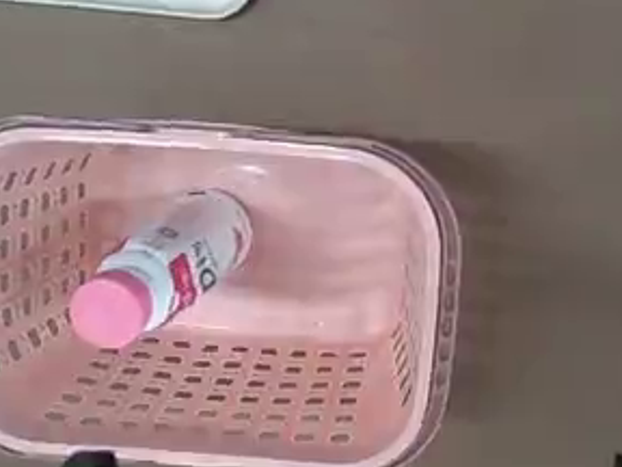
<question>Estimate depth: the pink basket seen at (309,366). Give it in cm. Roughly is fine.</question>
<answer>61</answer>
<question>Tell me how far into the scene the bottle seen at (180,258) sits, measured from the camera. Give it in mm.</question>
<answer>487</answer>
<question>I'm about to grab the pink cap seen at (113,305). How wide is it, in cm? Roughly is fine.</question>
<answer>4</answer>
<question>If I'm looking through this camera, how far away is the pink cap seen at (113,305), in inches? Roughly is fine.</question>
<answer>17</answer>
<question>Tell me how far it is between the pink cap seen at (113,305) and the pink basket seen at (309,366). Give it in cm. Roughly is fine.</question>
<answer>20</answer>
